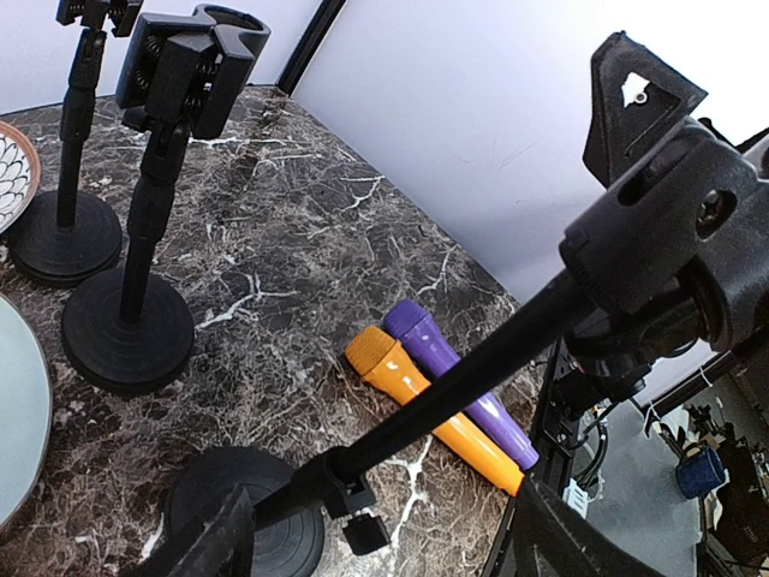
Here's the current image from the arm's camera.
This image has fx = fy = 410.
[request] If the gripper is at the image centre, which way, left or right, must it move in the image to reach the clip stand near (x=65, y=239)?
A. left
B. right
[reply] A.
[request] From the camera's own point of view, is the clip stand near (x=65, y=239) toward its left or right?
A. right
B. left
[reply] B.
